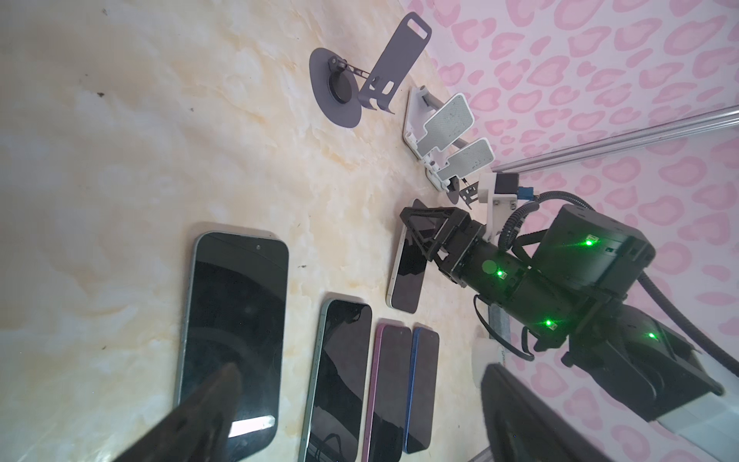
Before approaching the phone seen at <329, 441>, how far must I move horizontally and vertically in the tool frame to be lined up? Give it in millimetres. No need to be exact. 29 to the left, 181 down
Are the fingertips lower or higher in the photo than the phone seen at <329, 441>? higher
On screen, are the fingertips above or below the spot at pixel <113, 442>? above
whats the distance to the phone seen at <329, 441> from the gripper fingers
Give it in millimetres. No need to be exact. 196
